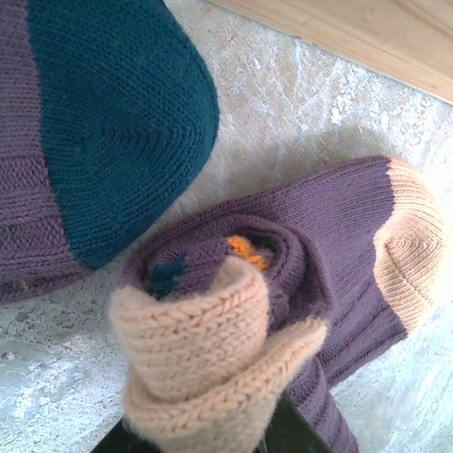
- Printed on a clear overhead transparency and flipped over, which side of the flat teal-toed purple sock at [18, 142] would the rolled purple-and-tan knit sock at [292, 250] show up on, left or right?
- Left
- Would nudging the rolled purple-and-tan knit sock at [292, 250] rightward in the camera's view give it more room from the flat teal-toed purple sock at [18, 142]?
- Yes
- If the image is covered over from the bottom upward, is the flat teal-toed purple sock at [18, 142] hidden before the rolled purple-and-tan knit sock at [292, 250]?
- No
